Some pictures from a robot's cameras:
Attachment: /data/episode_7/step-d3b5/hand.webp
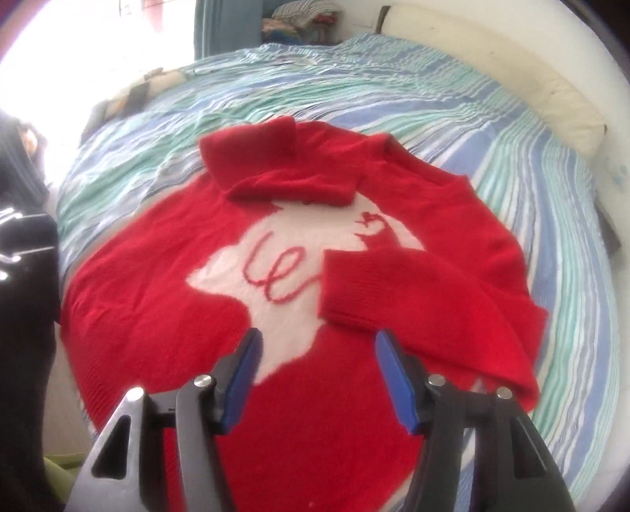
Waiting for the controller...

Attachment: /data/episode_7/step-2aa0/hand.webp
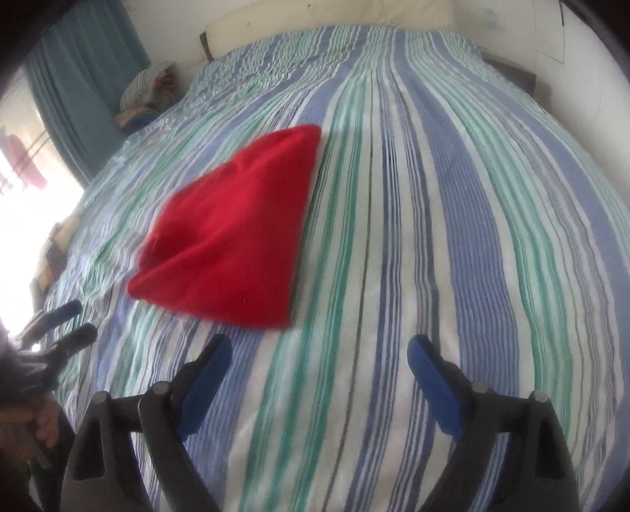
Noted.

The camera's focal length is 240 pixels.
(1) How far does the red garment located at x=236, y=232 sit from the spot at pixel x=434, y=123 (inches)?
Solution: 11.9
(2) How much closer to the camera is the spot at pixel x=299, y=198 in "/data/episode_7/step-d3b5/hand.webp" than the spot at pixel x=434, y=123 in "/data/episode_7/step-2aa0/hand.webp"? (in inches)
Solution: 1.5
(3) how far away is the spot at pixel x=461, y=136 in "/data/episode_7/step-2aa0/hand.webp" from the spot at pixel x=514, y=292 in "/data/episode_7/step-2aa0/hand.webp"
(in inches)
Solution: 8.8
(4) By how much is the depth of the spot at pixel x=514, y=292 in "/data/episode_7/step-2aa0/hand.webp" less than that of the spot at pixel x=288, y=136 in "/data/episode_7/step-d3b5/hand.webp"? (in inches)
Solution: 4.2
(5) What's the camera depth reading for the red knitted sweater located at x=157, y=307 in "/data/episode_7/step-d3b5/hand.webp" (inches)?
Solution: 6.4
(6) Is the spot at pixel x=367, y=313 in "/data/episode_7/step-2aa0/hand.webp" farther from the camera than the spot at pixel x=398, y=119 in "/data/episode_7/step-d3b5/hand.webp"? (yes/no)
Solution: no
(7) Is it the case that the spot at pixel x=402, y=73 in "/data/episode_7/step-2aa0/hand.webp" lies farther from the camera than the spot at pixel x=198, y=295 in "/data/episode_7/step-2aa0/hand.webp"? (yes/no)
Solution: yes
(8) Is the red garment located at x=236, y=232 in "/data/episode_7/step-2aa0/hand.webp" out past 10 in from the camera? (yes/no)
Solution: no
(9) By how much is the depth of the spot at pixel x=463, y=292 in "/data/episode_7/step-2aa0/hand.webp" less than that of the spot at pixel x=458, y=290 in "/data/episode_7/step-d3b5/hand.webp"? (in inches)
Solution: 1.0
